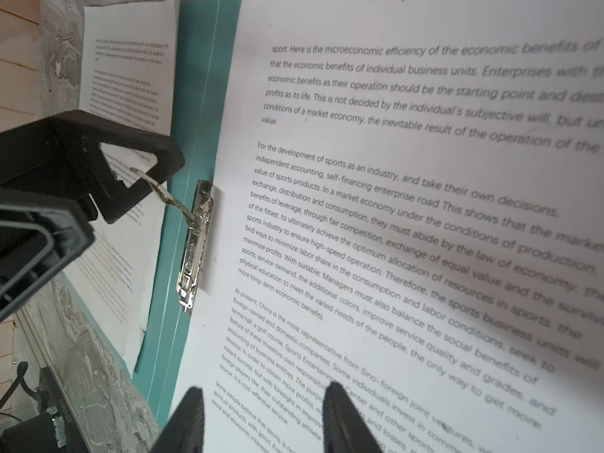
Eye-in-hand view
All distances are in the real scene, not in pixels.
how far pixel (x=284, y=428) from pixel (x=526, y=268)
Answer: 13.8 cm
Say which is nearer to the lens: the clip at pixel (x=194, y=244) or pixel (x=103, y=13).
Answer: the clip at pixel (x=194, y=244)
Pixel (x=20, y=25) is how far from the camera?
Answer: 43.4 cm
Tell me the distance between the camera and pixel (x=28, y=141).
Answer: 14.5 cm
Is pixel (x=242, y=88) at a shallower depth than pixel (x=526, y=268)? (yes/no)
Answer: no
